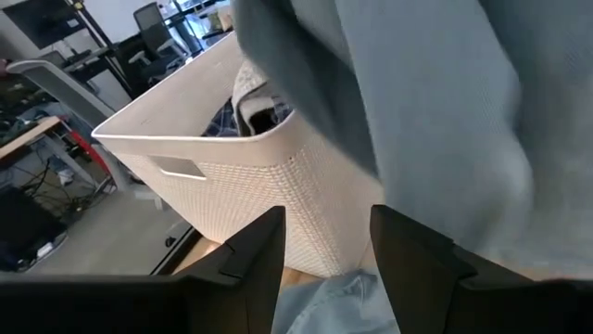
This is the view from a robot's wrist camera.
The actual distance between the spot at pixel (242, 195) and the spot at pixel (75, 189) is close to 306.4 centimeters.
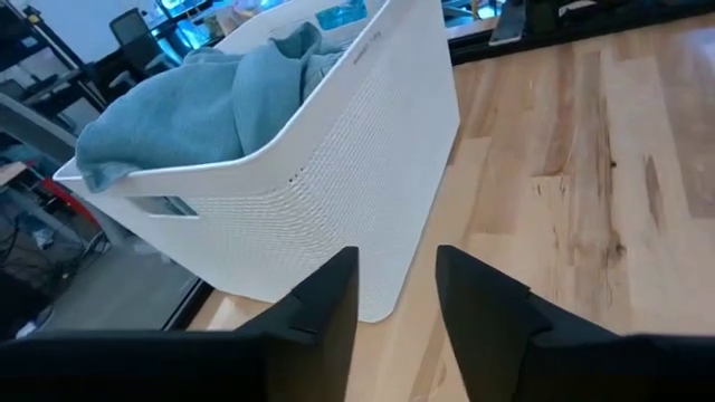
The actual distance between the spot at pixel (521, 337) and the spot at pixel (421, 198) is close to 34.4 centimeters.
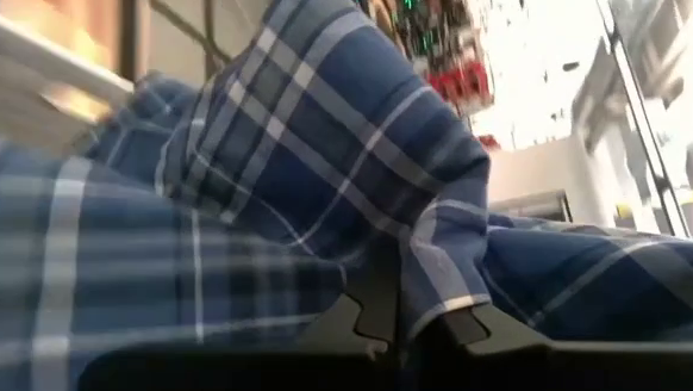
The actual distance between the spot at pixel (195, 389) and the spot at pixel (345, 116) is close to 10.4 centimeters.
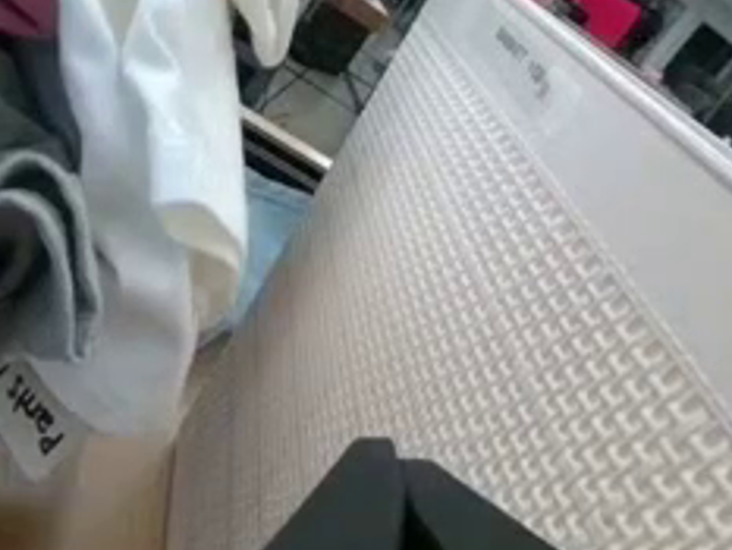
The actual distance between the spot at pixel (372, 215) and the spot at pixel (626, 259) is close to 14.1 centimeters.
